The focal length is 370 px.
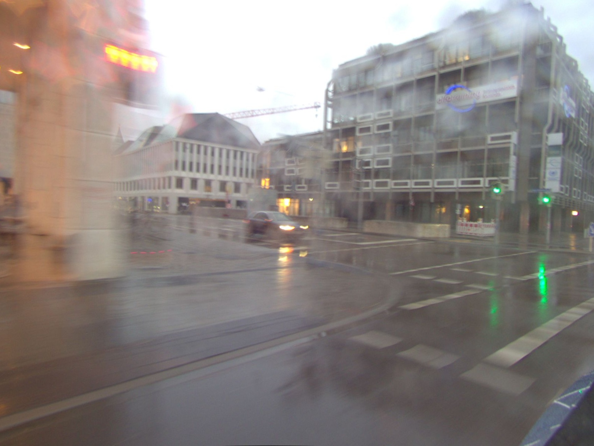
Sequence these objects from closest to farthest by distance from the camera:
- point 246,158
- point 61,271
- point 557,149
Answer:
point 61,271, point 557,149, point 246,158

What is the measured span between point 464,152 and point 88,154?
39.3 m

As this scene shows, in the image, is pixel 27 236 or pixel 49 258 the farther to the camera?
pixel 27 236

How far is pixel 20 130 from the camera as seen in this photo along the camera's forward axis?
71.9 ft

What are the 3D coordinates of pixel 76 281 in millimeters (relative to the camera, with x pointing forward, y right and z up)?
(6685, -4159, -1068)

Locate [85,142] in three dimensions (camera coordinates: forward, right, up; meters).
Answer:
(6.78, -4.05, 1.48)

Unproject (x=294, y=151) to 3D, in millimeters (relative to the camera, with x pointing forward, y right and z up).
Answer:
(10882, -77, 2030)

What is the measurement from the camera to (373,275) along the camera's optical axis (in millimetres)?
9435

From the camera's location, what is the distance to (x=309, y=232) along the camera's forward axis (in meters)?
23.0

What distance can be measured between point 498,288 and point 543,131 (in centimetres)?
3742

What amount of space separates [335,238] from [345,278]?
11.5 metres

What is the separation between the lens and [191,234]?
18389mm

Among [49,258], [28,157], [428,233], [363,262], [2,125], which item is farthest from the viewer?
[2,125]

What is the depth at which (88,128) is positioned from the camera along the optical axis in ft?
22.3

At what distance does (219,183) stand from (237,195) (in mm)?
4635

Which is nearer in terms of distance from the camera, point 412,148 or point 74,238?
point 74,238

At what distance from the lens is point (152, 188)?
72.4 m

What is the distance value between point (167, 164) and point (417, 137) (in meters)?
44.6

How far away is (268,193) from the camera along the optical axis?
50.7m

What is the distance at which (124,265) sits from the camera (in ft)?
28.2

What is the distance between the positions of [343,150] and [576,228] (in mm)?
39420

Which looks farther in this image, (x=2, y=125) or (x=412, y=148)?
(x=2, y=125)

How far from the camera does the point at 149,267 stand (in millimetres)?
8819
